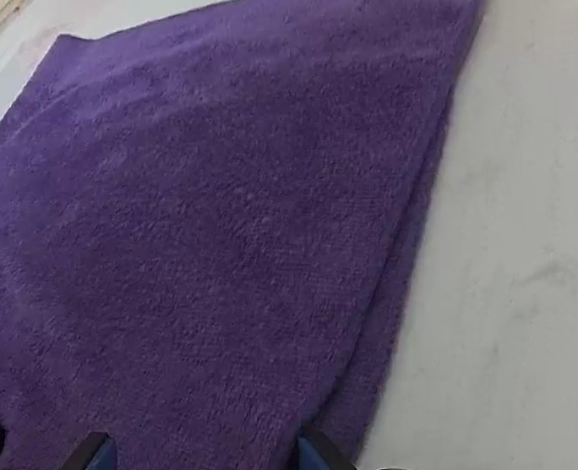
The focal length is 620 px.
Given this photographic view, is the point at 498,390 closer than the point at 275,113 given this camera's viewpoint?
Yes

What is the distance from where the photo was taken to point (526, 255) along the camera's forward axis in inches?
7.21

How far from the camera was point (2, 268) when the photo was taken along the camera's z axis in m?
0.300

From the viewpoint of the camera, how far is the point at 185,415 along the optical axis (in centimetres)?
19.3

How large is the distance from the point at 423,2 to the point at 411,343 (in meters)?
0.177

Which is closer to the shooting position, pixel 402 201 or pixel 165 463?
pixel 165 463

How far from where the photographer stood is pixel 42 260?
0.287 m

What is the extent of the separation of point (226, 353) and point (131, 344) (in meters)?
0.042

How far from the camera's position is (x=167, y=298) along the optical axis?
9.10 inches

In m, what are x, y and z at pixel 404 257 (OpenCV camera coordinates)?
(0.037, 0.007, 0.198)

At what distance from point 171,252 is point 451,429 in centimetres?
13.4

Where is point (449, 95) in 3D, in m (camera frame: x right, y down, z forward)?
(0.064, -0.056, 0.243)

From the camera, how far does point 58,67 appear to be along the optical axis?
43.9cm

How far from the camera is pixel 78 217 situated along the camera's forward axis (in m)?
0.295

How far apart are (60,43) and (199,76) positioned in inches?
7.28

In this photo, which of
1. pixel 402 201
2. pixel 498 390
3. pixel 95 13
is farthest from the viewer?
pixel 95 13

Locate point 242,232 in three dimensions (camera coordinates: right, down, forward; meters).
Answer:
(-0.017, -0.001, 0.235)

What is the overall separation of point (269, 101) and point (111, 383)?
143 millimetres

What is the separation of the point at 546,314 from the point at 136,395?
0.135 meters

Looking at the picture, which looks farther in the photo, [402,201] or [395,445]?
[402,201]

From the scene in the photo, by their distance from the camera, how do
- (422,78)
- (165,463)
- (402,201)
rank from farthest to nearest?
(422,78) → (402,201) → (165,463)

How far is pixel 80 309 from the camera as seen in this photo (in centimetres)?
24.9

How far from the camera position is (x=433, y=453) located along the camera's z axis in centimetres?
15.7
